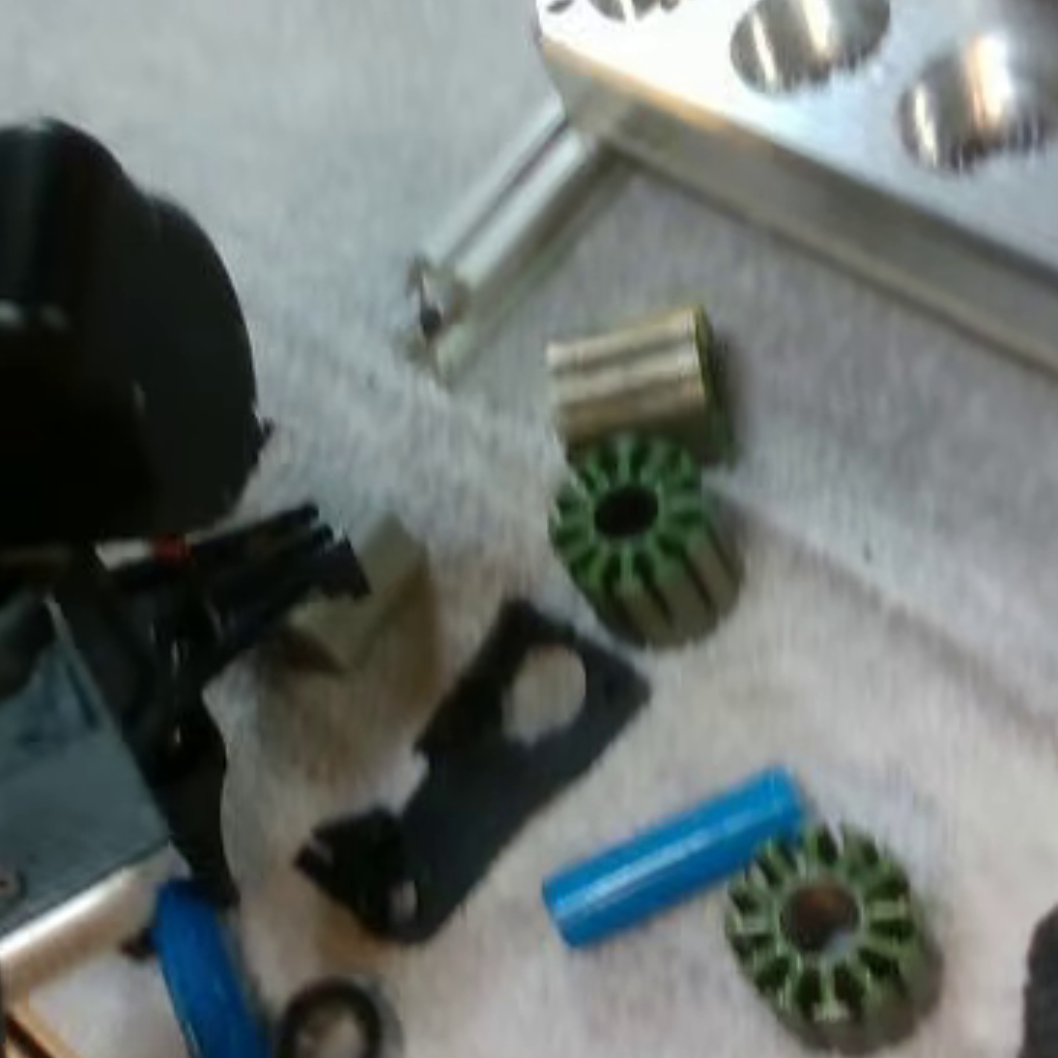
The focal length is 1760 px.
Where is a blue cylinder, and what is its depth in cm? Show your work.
Position in the image: (700, 844)
Opposite edges: (553, 920), (799, 797)
Size in pixels = sqrt((799 - 553)^2 + (920 - 797)^2) = 275 px
Actual size: about 6.3 cm
Depth = focal length * actual size / size in pixels = 1760 * 6.3 / 275 = 40.3 cm
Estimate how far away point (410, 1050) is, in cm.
42.4
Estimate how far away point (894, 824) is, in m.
0.405
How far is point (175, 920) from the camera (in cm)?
44.0
